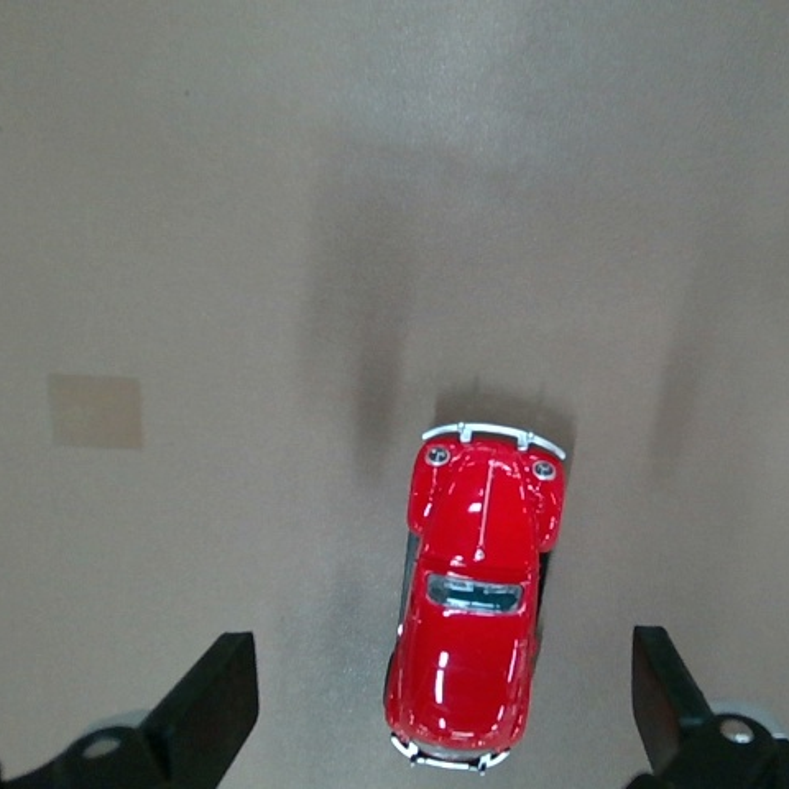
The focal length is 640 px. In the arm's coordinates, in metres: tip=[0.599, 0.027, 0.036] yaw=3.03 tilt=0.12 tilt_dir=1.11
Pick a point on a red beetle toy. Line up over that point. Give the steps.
Red beetle toy: at (472, 600)
Going straight down, the gripper lands at: (453, 613)
Error right in the image ~ 0.006 m
Error up in the image ~ 0.004 m
Image right, in the arm's axes = (cos(yaw), sin(yaw)) = (cos(3.03), sin(3.03)) = (-0.994, 0.111)
Image up, in the arm's axes = (-sin(yaw), cos(yaw)) = (-0.111, -0.994)
Move = error right * image right + error up * image up = 0.006 * (-0.994, 0.111) + 0.004 * (-0.111, -0.994) = (-0.006, -0.003) m
Goal = tip + move = (0.599, 0.027) + (-0.006, -0.003) = (0.593, 0.024) m
Length of the move = sqrt((-0.006)**2 + (-0.003)**2) = 0.007 m
Lined up to begin with (within 0.02 m)? 0.007 < 0.02, so yes
